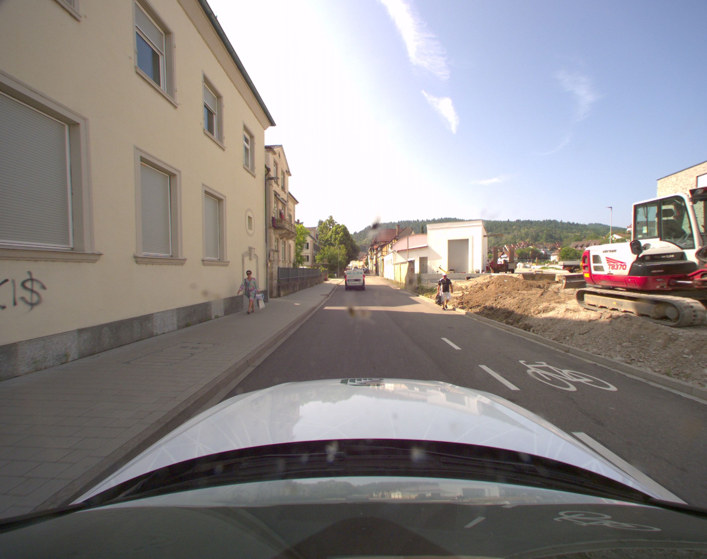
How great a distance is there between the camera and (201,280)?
806cm

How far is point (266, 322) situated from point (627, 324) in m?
8.78

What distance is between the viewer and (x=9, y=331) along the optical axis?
3.57 metres

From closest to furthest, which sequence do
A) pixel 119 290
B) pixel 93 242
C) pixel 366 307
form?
pixel 93 242, pixel 119 290, pixel 366 307

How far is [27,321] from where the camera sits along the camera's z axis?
3.80 metres

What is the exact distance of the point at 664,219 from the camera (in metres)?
6.18

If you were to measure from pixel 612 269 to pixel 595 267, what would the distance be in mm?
519

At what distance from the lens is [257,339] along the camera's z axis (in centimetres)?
621

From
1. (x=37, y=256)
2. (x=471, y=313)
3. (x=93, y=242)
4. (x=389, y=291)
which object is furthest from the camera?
(x=389, y=291)

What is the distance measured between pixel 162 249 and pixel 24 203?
2.79m

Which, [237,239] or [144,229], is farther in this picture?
[237,239]

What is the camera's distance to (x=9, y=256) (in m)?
3.58

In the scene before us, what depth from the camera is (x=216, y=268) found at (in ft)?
29.1

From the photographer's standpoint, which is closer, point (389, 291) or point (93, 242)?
point (93, 242)

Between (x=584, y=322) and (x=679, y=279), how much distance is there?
1796 mm

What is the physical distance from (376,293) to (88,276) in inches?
660

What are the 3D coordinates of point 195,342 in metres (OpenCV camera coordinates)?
(-3.56, 1.39, 5.79)

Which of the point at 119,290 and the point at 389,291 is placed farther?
the point at 389,291

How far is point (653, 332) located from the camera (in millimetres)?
4801

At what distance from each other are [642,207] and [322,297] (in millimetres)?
14887

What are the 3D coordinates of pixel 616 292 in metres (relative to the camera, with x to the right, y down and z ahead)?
(5.78, 0.33, 5.94)

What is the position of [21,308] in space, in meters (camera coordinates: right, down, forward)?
(-4.75, 0.43, 3.73)

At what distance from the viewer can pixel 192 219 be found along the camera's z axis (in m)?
7.67
